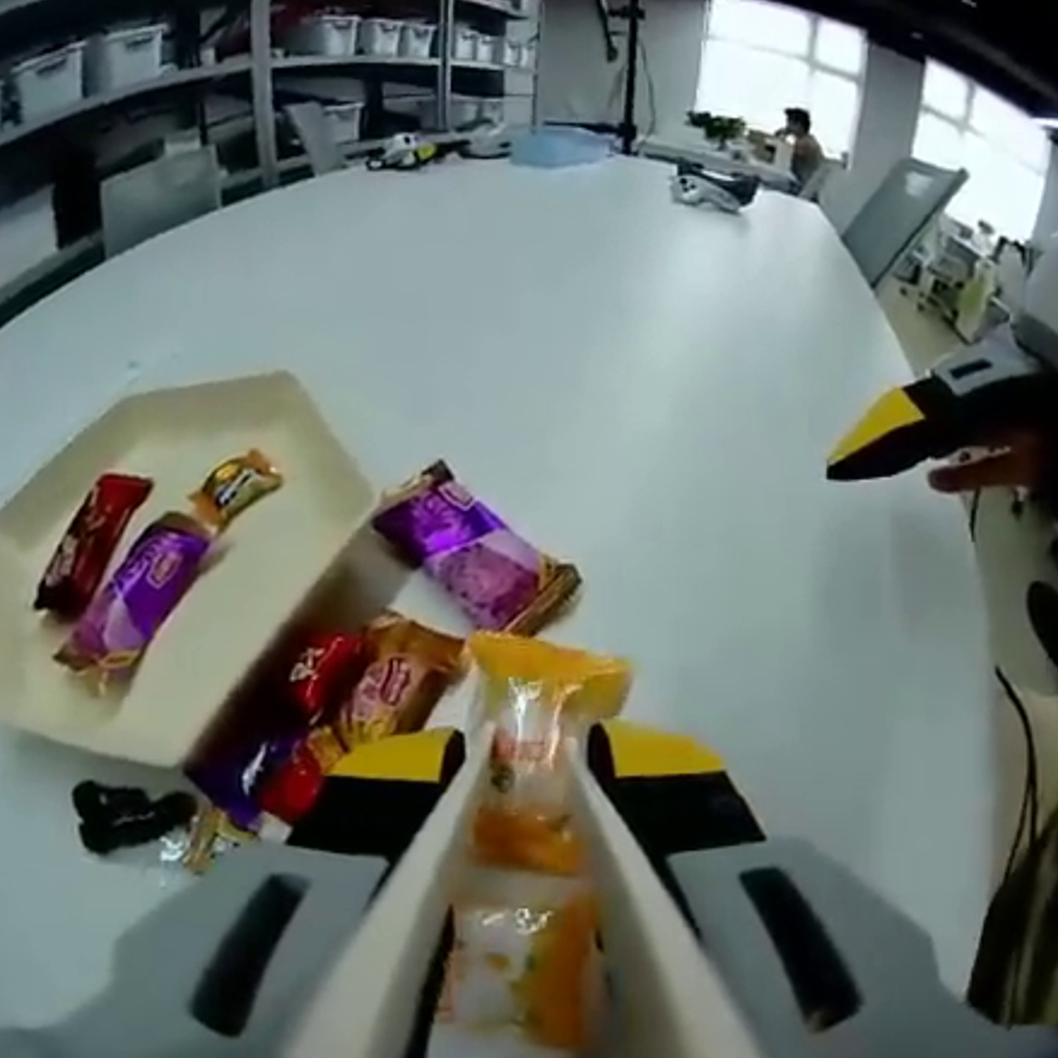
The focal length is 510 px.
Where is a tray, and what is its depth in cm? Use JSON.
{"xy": [280, 550], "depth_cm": 19.3}
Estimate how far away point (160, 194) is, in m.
1.159
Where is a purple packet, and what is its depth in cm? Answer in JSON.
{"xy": [447, 533], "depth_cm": 18.8}
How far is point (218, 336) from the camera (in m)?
0.346
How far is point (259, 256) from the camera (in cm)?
49.8
